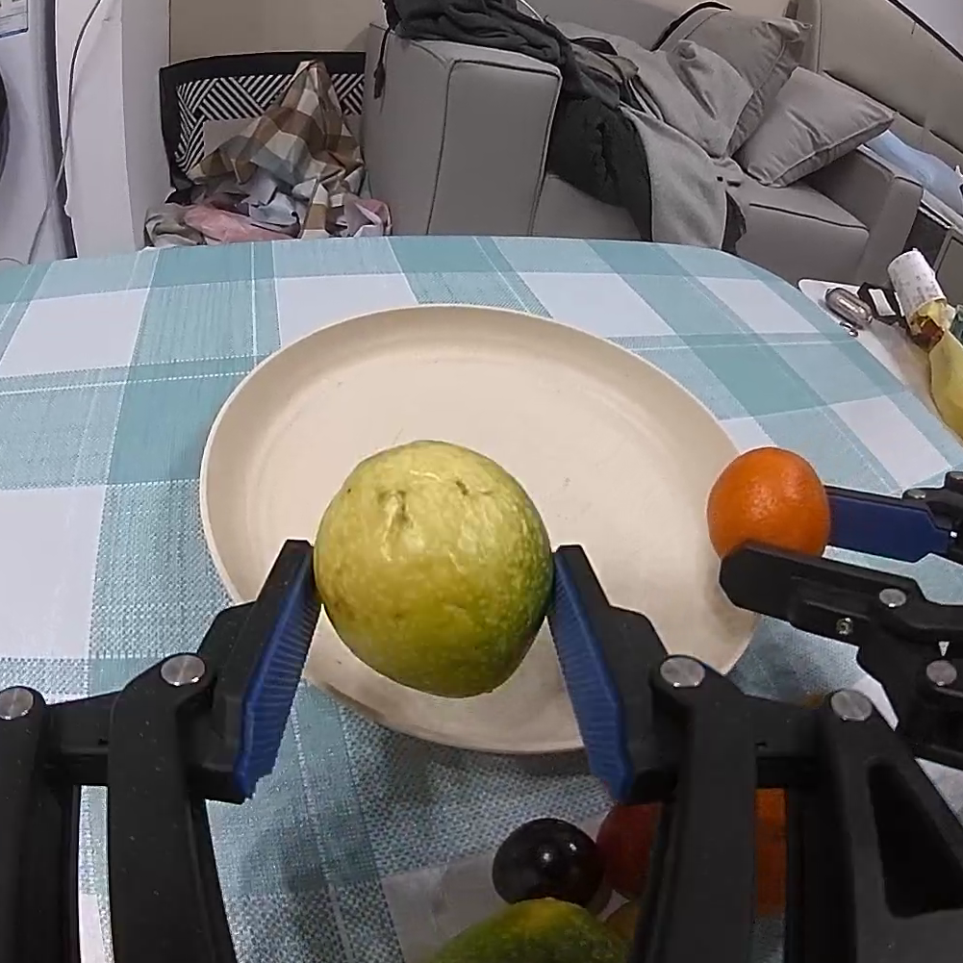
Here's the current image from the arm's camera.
From this vantage point, how far off is the cream plate?
A. 49.7 cm B. 23.7 cm
B
Between the orange @ (766, 496) and the large green-yellow fruit @ (429, 544), which is nearer the lens?
A. the orange B. the large green-yellow fruit
B
Does the large green-yellow fruit @ (429, 544) measure less than 2.5 cm from side to side?
A. No B. Yes
A
Distance between the large green-yellow fruit @ (429, 544) and the cream plate @ (617, 453) please
A. 15.9 cm B. 8.7 cm
A
